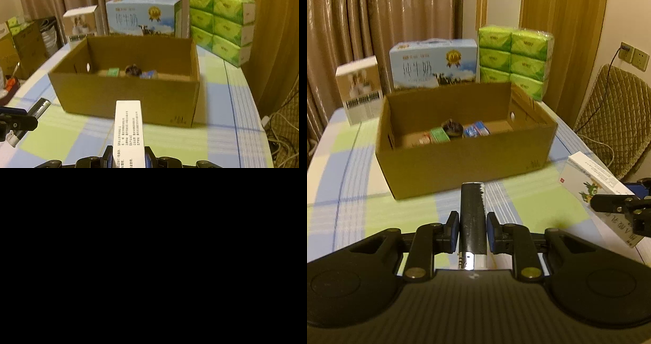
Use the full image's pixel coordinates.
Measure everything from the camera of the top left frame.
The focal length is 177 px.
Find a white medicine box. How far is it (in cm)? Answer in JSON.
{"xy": [128, 145], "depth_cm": 12.9}
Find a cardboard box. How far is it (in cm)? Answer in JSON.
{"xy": [128, 96], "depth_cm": 35.8}
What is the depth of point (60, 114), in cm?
46.0
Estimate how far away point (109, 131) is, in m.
0.41
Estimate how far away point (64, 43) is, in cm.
167.7
